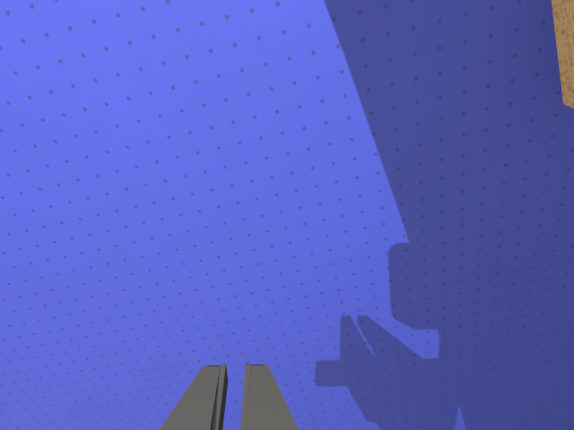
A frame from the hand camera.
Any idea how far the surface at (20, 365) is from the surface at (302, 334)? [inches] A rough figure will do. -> 9
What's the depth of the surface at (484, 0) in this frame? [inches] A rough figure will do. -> 7
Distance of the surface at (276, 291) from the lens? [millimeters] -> 278
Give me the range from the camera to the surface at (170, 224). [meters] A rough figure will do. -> 0.25
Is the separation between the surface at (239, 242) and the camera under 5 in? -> Nope
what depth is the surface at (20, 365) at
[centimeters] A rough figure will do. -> 32
